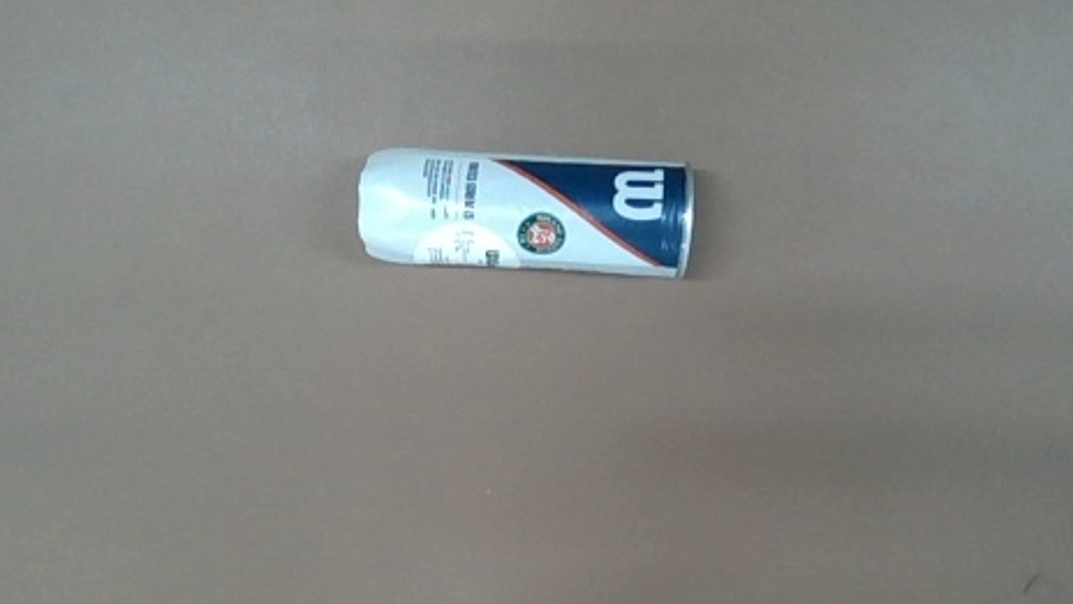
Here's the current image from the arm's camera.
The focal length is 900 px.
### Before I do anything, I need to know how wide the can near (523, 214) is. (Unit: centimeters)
6.9

